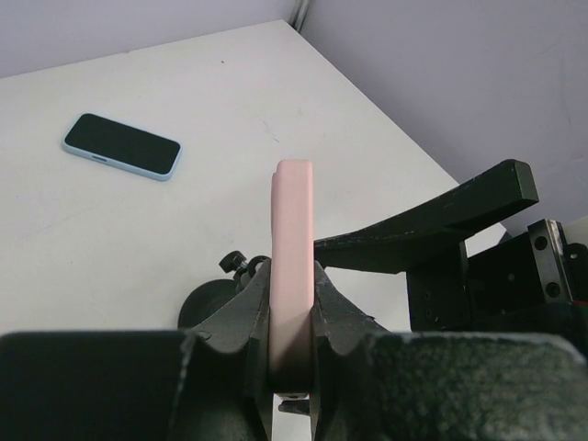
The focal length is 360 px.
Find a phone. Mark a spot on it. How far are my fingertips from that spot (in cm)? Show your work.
Where the fingertips would meet: at (292, 267), depth ≈ 14.9 cm
Phone: at (96, 138), depth ≈ 50.5 cm
Ahead = object depth − fingertip depth = 50.5 − 14.9 = 35.6 cm
Right of the fingertips ≈ -28.0 cm
Down from the fingertips ≈ -14.2 cm
Distance = √(ahead² + right² + down²) = √(35.6² + (-28.0)² + (-14.2)²) = 47.5 cm
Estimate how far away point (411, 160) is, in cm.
73.9
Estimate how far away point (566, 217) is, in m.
0.701
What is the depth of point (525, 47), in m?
0.617
